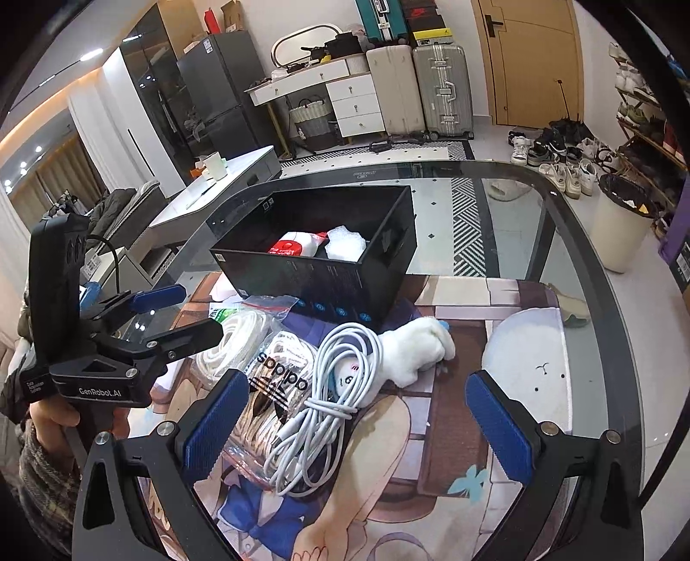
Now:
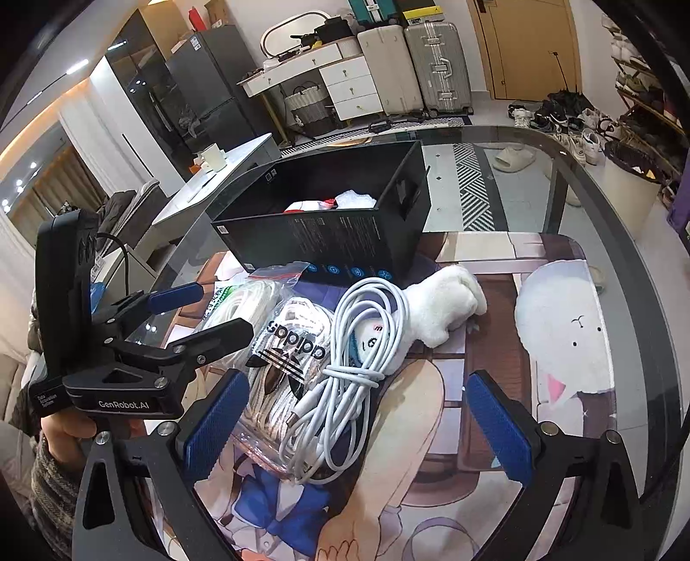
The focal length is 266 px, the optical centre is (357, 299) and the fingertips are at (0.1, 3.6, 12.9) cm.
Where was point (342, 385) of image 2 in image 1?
[321, 415]
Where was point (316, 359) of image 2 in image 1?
[299, 390]
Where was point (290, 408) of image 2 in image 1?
[274, 430]
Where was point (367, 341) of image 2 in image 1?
[344, 378]
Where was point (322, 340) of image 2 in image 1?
[305, 373]
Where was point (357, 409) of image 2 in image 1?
[332, 436]
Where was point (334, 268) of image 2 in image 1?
[321, 305]
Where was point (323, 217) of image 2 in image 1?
[312, 263]
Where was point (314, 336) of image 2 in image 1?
[298, 369]
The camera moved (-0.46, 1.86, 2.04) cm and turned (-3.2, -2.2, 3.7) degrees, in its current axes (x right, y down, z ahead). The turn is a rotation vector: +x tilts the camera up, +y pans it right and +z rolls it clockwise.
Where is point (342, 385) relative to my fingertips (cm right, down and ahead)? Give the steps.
Same point in image 1: (321, 415)
Lens distortion: too large to triangulate
Estimated depth ≈ 13.3 cm
Right of the camera ≈ -0.8 cm
Down from the camera ≈ 4.5 cm
Offset = (right, down, depth) - fingertips = (-0.8, 4.5, 13.3) - (0.1, 3.6, 12.9) = (-0.9, 0.9, 0.4) cm
Between the fingers? yes
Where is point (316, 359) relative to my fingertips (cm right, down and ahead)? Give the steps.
Same point in image 1: (299, 390)
Lens distortion: too large to triangulate
Estimated depth ≈ 15.7 cm
Right of the camera ≈ -2.5 cm
Down from the camera ≈ 3.7 cm
Offset = (right, down, depth) - fingertips = (-2.5, 3.7, 15.7) - (0.1, 3.6, 12.9) = (-2.6, 0.1, 2.8) cm
Between the fingers? no
